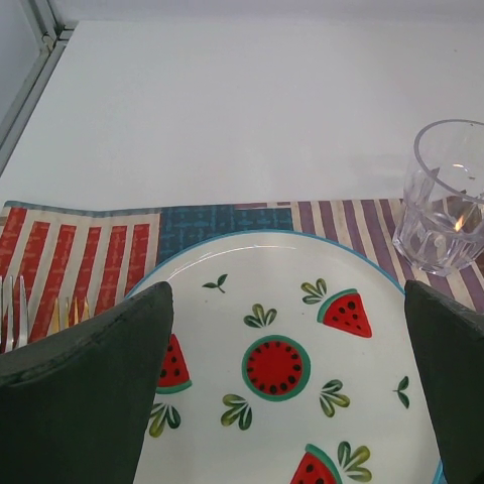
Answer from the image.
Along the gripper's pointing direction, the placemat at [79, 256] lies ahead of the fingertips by four inches.
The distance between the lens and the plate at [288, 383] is nine inches.
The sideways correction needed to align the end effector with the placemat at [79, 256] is six inches to the left.
